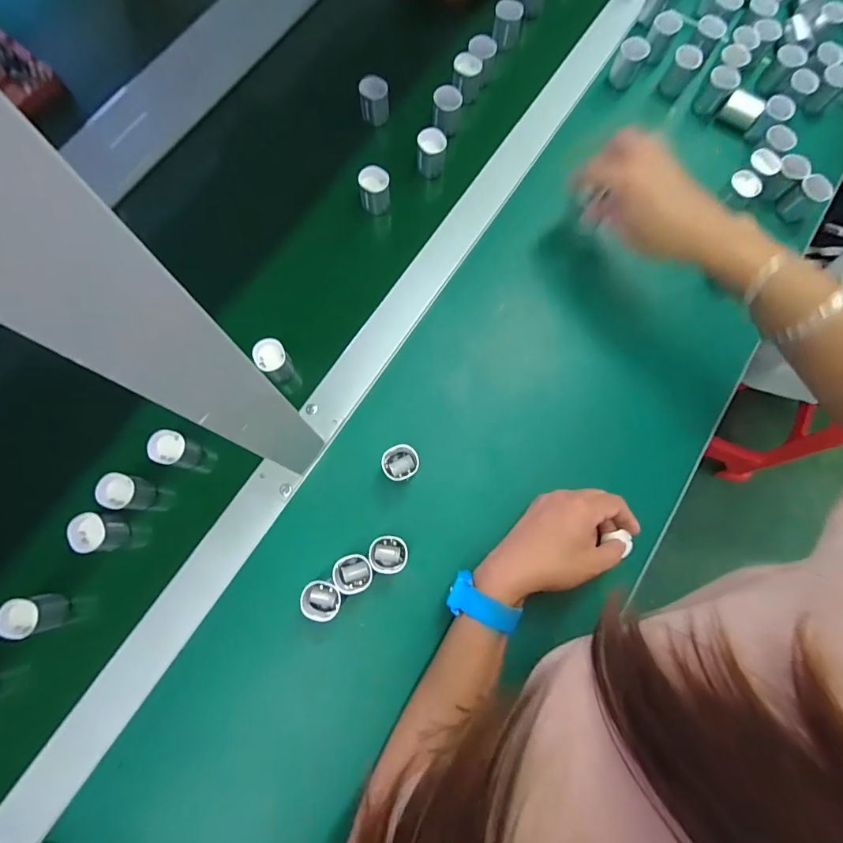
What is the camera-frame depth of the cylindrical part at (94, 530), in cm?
38.0
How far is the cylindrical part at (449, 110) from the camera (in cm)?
49.2
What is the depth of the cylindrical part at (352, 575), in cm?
36.9
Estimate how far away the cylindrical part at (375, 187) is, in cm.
46.6
